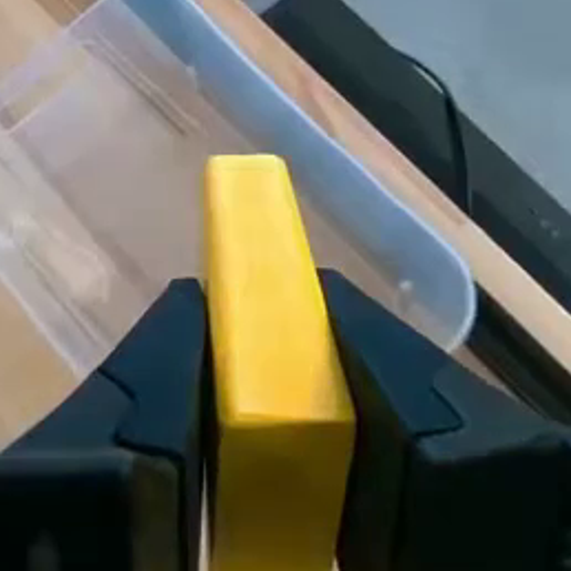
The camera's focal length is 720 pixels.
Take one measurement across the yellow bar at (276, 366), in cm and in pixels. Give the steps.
Physical size ≈ 1.4 cm
Edge pixels: (210, 368), (338, 366)
Size in the image = sqrt((338 - 210)^2 + (368 - 366)^2) = 128 px
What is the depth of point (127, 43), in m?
0.389
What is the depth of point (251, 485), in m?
0.076
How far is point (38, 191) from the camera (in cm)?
37.1
